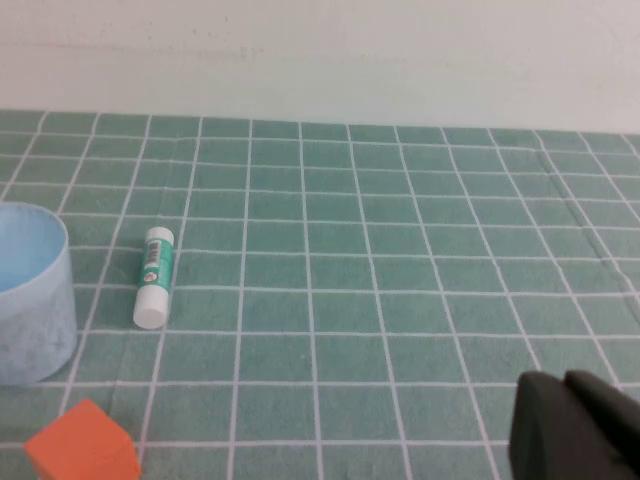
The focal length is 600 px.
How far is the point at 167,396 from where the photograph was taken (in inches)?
13.97

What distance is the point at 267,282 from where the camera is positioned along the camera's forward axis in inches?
17.06

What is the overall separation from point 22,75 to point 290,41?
0.253 m

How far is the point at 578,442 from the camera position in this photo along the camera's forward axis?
0.283 feet

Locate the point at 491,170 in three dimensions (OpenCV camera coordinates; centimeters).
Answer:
(16.8, -7.3, 57.0)

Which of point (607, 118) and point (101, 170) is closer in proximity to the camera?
point (101, 170)

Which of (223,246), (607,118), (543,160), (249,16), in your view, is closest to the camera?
(223,246)

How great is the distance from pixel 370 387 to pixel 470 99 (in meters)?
0.359

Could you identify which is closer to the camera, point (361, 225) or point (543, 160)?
point (361, 225)

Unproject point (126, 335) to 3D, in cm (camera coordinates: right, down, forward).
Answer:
(-11.9, 5.6, 38.7)

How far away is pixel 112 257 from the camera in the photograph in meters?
0.440

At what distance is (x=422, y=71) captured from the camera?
0.589 meters

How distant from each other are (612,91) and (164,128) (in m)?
0.448

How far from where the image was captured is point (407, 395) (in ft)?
1.210

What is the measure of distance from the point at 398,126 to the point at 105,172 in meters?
0.289

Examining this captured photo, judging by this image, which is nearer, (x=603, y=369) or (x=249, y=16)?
(x=603, y=369)

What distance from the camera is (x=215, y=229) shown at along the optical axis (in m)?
0.474

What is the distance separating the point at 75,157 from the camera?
0.534m

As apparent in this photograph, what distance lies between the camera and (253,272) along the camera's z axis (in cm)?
44.0

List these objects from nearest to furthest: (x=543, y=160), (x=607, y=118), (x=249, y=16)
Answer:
(x=249, y=16)
(x=543, y=160)
(x=607, y=118)

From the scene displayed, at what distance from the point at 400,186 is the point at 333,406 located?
0.243 metres

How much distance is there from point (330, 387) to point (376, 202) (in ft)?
0.654

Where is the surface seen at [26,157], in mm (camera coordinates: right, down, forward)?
(-248, -79, 527)
